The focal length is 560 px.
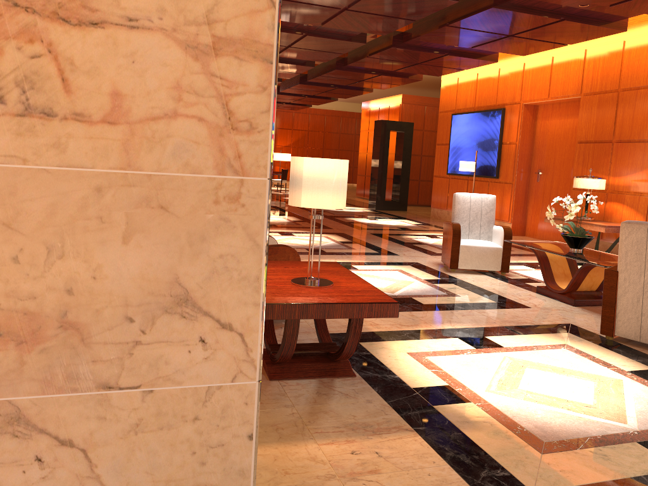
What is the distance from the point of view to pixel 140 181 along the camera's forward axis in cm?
148

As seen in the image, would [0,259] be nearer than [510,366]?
Yes

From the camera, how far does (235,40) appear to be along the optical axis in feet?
4.97

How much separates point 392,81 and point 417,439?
39.1 ft

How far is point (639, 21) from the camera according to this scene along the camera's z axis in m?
8.57

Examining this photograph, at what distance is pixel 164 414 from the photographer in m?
1.57

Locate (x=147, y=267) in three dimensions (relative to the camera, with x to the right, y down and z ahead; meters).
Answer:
(-0.48, 0.13, 1.51)

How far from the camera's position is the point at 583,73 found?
31.5ft

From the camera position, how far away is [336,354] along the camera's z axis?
3.30 metres

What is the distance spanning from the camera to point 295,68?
41.2ft

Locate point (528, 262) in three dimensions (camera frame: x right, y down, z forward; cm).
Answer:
(292, 61, 802)

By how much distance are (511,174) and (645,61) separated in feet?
11.2

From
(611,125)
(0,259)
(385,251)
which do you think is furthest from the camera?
(611,125)

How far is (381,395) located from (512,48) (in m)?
7.66

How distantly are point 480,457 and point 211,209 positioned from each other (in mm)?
1739

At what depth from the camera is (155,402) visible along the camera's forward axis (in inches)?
61.5

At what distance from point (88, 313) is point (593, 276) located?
5248 mm

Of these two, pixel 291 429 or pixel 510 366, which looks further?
pixel 510 366

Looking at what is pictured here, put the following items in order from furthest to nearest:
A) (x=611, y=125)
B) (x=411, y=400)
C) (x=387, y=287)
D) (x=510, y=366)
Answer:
(x=611, y=125) > (x=387, y=287) > (x=510, y=366) > (x=411, y=400)

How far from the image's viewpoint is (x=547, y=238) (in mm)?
10829

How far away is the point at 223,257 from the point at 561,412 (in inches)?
90.4

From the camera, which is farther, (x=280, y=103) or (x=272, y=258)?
(x=280, y=103)

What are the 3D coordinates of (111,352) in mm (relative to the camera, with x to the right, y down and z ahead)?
(-573, 354, 1508)
